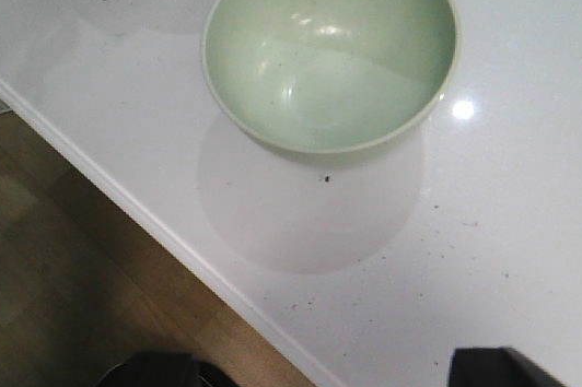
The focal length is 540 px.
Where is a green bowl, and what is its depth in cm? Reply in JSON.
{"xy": [327, 74], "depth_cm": 33.4}
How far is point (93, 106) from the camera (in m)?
0.355
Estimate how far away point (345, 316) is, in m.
0.299
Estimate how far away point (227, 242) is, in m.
0.318
